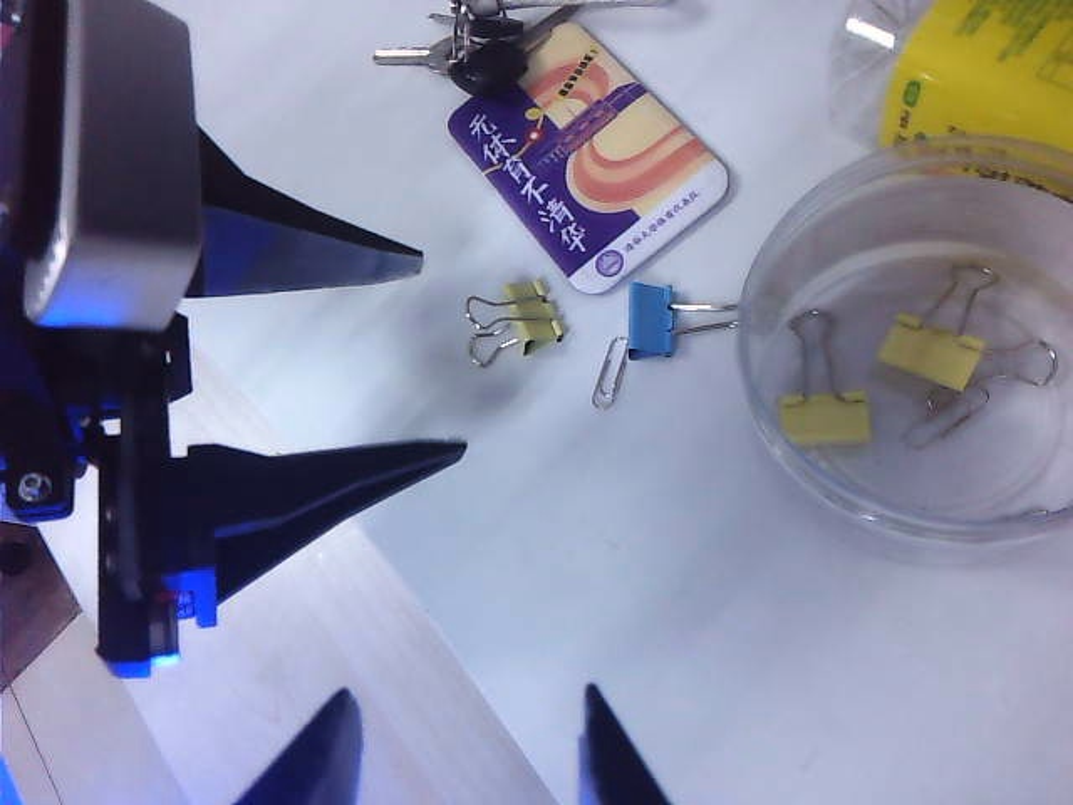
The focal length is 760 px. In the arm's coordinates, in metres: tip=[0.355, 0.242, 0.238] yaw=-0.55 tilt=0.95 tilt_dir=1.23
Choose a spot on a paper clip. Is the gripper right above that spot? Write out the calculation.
Paper clip: pixel (835, 418)
Spot straight below the gripper: (667, 700)
Gap right in the image ≈ 0.057 m
Gap up in the image ≈ 0.079 m
Image right, in the arm's axes = (cos(yaw), sin(yaw)) = (cos(-0.55), sin(-0.55)) = (0.853, -0.523)
Image up, in the arm's axes = (-sin(yaw), cos(yaw)) = (0.523, 0.853)
Move = gap right · image right + gap up · image up = 0.057 · (0.853, -0.523) + 0.079 · (0.523, 0.853) = (0.090, 0.038) m
Target = tip + move = (0.355, 0.242) + (0.090, 0.038) = (0.445, 0.280) m
Distance to move = √(0.090² + 0.038²) = 0.098 m
Lined up (within 0.02 m)? 0.098 ≥ 0.02, so no
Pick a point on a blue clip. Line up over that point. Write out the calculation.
Blue clip: pixel (654, 309)
Spot straight below the gripper: (667, 700)
Gap right in the image ≈ 0.003 m
Gap up in the image ≈ 0.126 m
Image right, in the arm's axes = (cos(yaw), sin(yaw)) = (cos(-0.55), sin(-0.55)) = (0.853, -0.523)
Image up, in the arm's axes = (-sin(yaw), cos(yaw)) = (0.523, 0.853)
Move = gap right · image right + gap up · image up = 0.003 · (0.853, -0.523) + 0.126 · (0.523, 0.853) = (0.068, 0.106) m
Target = tip + move = (0.355, 0.242) + (0.068, 0.106) = (0.423, 0.348) m
Distance to move = √(0.068² + 0.106²) = 0.126 m
Lined up before the move (within 0.02 m)? 0.126 ≥ 0.02, so no
